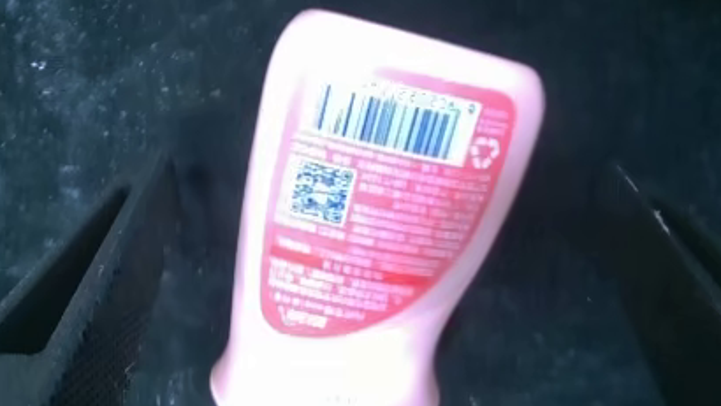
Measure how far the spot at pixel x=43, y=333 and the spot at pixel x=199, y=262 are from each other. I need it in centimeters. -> 5.5 centimeters
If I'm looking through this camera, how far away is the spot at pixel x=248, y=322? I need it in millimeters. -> 116 millimeters
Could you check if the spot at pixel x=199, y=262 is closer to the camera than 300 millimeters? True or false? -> true
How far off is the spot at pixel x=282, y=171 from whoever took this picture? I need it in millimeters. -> 105 millimeters
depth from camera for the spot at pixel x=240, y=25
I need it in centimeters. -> 12.2 centimeters
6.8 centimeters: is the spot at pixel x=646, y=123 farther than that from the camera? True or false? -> true
